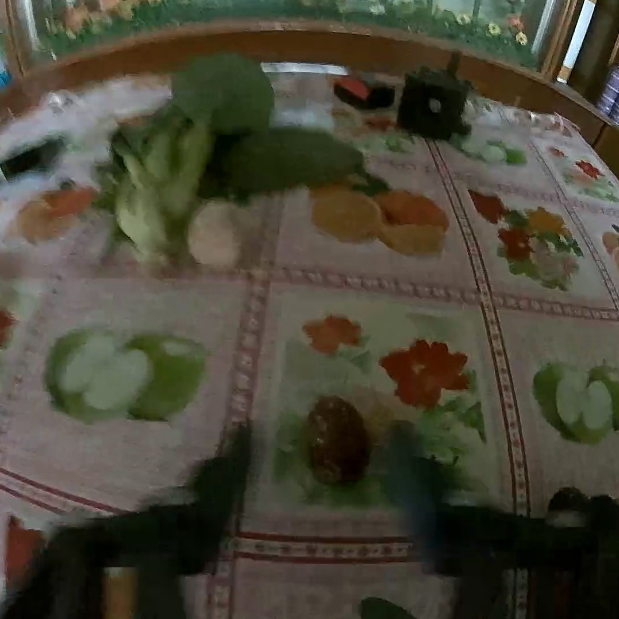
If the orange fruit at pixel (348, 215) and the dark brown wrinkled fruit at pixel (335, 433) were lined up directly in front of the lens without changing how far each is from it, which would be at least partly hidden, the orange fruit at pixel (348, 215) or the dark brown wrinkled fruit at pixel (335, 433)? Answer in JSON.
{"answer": "the orange fruit"}

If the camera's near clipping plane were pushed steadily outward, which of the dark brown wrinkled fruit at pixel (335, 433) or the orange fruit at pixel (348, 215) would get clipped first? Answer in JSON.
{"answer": "the dark brown wrinkled fruit"}

